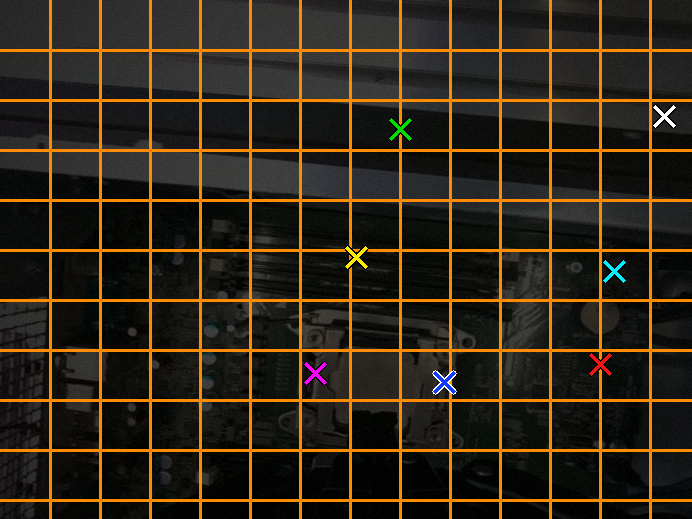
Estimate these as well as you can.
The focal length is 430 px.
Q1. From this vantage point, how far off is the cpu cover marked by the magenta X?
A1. 232 mm.

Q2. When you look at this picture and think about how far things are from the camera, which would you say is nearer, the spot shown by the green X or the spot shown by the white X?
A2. The spot shown by the green X.

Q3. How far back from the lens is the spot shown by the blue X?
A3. 228 mm.

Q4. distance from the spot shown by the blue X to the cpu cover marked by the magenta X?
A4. 69 mm.

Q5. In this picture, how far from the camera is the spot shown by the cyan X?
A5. 227 mm.

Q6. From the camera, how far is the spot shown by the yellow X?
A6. 233 mm.

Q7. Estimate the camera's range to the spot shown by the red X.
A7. 230 mm.

